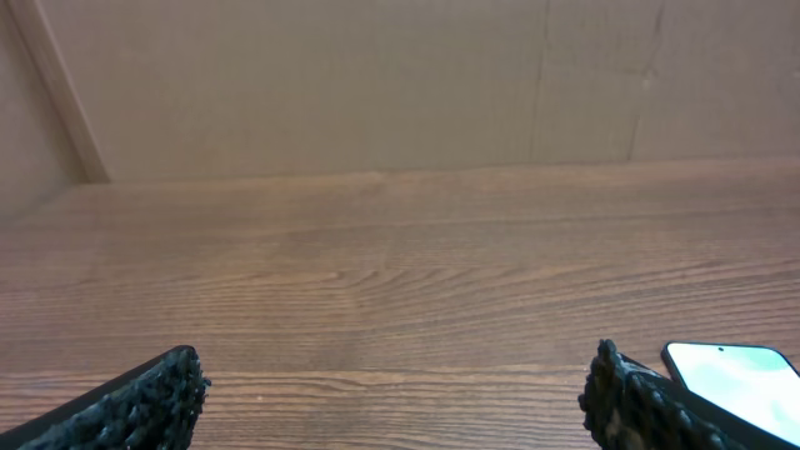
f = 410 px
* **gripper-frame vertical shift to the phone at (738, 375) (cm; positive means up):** -13
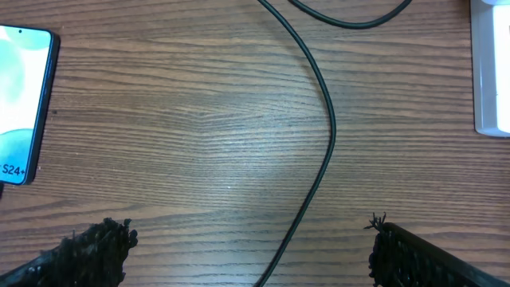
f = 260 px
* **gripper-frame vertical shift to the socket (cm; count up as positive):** 4
